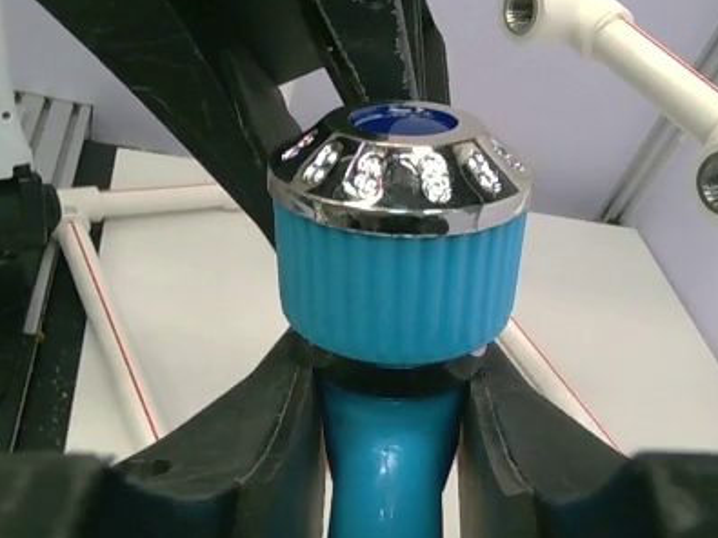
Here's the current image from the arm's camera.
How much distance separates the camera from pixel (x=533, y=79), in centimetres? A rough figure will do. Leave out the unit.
88
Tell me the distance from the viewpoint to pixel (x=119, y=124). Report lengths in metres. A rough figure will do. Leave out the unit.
0.85
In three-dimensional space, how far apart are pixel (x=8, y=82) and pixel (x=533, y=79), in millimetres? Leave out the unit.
613
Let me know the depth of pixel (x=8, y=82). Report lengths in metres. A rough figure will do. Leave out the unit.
0.48
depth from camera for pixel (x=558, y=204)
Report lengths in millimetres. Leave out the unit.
1030
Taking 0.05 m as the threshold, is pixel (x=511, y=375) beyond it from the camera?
Yes.
